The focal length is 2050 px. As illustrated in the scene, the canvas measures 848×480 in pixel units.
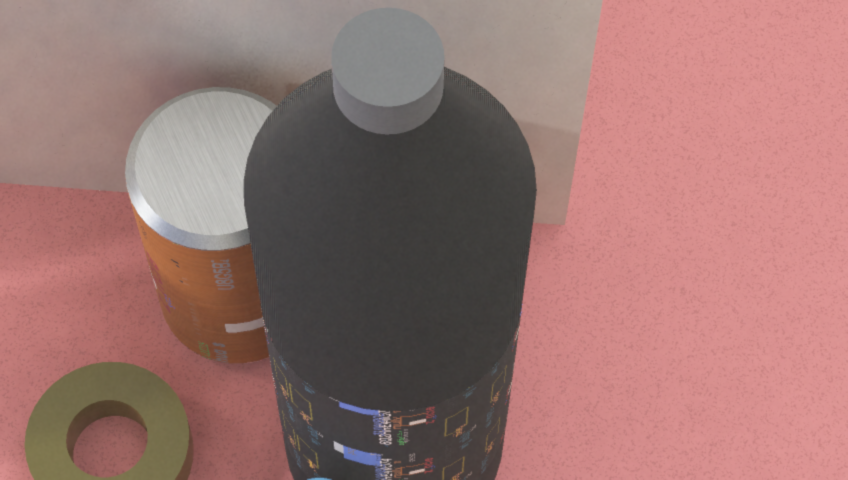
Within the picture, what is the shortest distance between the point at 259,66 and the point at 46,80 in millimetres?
87

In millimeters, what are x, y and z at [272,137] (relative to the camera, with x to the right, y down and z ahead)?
(-45, -30, 603)

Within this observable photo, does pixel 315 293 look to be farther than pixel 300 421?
No

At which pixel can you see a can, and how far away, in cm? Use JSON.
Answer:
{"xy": [201, 219], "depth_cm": 73.2}

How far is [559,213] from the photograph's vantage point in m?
0.857

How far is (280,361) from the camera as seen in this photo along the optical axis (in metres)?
0.683

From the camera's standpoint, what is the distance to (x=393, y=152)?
56.0cm

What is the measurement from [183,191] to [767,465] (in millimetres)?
263

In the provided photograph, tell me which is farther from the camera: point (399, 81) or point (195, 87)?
point (195, 87)

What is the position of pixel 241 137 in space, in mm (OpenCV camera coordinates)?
(-66, -37, 746)

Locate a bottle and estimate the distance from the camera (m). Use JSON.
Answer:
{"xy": [391, 259], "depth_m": 0.583}

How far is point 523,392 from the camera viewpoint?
2.741ft

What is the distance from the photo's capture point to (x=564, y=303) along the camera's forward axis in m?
0.852

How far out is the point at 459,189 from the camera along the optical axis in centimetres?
57.8

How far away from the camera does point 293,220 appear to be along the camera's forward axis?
0.590 m

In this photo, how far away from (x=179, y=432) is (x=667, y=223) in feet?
0.734

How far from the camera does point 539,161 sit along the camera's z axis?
0.814 m

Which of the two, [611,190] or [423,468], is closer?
[423,468]

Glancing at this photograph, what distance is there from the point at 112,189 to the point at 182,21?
0.501 ft
